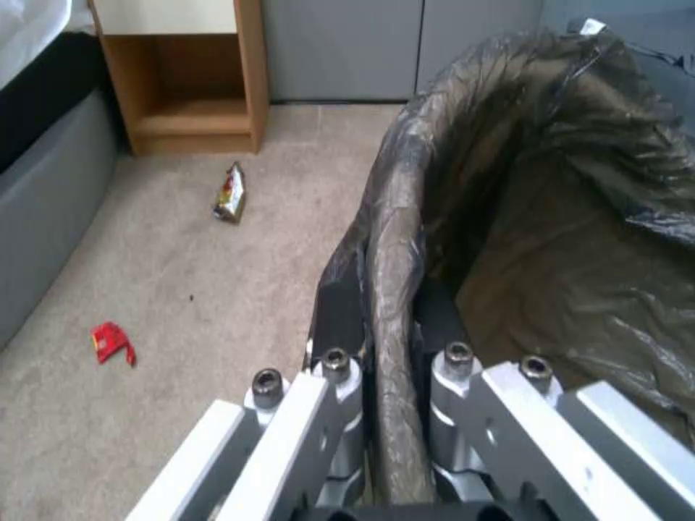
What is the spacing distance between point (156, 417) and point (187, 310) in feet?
0.632

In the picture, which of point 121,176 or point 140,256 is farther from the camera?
point 121,176

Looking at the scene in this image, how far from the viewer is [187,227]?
92.5 cm

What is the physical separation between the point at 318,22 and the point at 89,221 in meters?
0.896

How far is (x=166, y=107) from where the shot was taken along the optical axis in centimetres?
123.8

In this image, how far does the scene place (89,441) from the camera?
0.573 metres

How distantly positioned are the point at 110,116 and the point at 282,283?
0.698m

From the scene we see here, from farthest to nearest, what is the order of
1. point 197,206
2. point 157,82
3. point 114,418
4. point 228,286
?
point 157,82 > point 197,206 > point 228,286 > point 114,418

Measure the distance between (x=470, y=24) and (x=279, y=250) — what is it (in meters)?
0.993

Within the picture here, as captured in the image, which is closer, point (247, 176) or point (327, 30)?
point (247, 176)

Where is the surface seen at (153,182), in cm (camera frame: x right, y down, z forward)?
(-56.7, -18.1, 104.3)

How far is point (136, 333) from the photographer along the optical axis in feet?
2.329

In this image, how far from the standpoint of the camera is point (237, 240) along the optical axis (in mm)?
899

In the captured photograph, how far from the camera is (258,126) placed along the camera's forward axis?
3.939 ft

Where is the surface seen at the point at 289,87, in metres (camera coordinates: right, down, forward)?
(-0.221, -0.532, 1.420)

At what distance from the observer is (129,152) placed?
113.6cm

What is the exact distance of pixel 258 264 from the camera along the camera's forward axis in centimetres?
84.8
